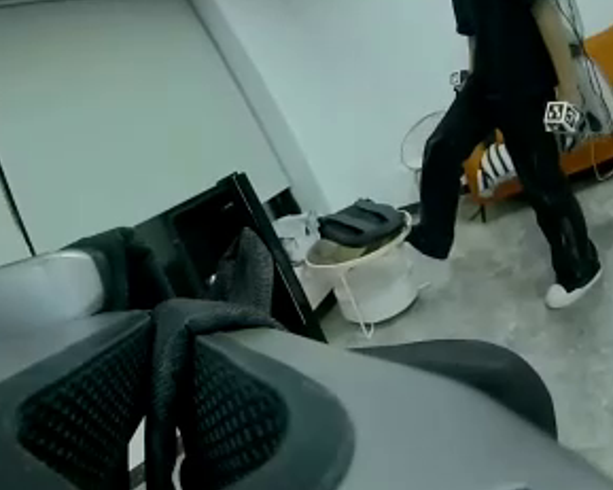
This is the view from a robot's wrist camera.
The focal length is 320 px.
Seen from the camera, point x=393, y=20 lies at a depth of 2.37 m.
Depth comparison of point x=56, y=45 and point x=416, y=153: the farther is point x=416, y=153.
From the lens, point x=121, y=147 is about 1.43 m away.
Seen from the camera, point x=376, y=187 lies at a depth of 2.81 m.
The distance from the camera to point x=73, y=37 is 1.21 m.
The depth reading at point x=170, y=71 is 1.71 m.
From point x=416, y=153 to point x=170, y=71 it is 2.06 m.
